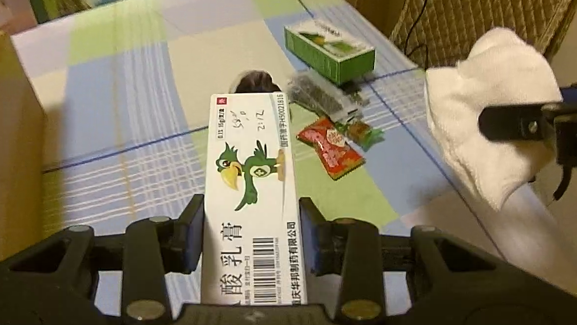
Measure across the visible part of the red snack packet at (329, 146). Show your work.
Actual size ≈ 6.3 cm
Edges: (311, 124), (350, 171)
Size in the image = √((350 − 311)² + (171 − 124)²) = 61 px
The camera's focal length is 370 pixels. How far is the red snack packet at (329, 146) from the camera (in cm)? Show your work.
Distance from the camera = focal length × actual size ÷ size in the image = 370 × 6.3 ÷ 61 = 38.2 cm
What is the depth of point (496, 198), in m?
0.16
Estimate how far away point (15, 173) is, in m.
0.27
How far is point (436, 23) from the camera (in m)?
0.86
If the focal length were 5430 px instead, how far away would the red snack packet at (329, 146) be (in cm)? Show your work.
Distance from the camera = focal length × actual size ÷ size in the image = 5430 × 6.3 ÷ 61 = 560.8 cm
